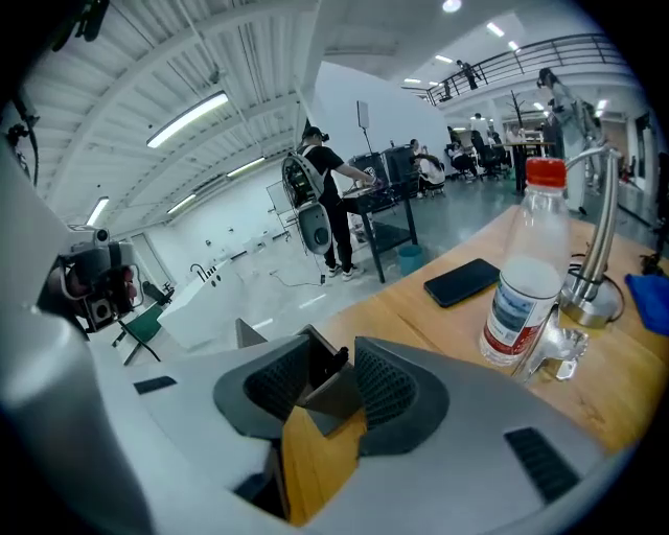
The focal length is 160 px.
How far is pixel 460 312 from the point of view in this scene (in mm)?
213

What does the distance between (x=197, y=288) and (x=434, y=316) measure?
2.648 meters

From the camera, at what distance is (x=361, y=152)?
2.354 metres

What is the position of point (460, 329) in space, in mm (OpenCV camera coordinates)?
(196, 101, 191)

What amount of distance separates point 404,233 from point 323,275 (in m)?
1.139

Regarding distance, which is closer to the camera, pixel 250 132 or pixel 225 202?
pixel 250 132

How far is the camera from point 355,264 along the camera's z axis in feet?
6.650

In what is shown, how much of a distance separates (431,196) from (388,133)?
1.492 metres

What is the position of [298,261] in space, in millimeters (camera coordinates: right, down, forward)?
(-612, -33, 2846)

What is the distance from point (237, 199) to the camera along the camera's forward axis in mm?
3909

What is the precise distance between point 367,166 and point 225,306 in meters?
3.294

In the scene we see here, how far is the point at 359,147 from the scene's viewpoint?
7.599 ft

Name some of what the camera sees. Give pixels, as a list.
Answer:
- pen holder [338, 394]

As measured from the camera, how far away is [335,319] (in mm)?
319

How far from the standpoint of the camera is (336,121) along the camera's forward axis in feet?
6.766

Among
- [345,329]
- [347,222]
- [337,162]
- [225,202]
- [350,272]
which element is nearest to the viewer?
[345,329]

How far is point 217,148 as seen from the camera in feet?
8.380

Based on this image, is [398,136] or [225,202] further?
[225,202]
